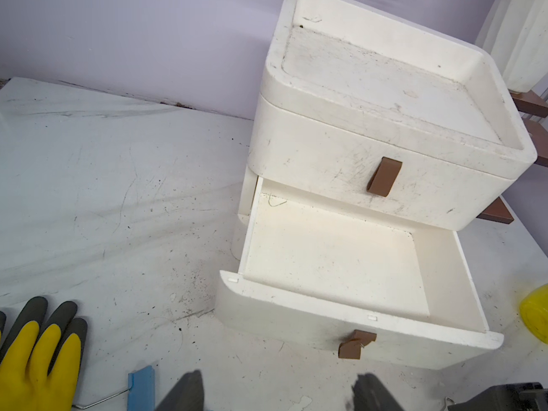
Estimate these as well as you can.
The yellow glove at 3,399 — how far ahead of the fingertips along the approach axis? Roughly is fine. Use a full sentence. Depth-wise, along the approach, the yellow glove at 3,399 lies in front of the fingers by 0.09 metres.
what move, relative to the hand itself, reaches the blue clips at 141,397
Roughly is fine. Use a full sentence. The fingertips will meet the blue clips at 141,397 after a gripper-frame move of 0.14 metres to the left, 0.18 metres down and 0.12 metres forward.
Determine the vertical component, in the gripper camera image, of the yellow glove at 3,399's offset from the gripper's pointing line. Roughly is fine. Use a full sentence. From the hand camera's perspective, the yellow glove at 3,399 is offset from the gripper centerline by 0.15 metres down.
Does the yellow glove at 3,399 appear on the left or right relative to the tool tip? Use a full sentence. To bring the tool in line with the yellow glove at 3,399, nudge it left.
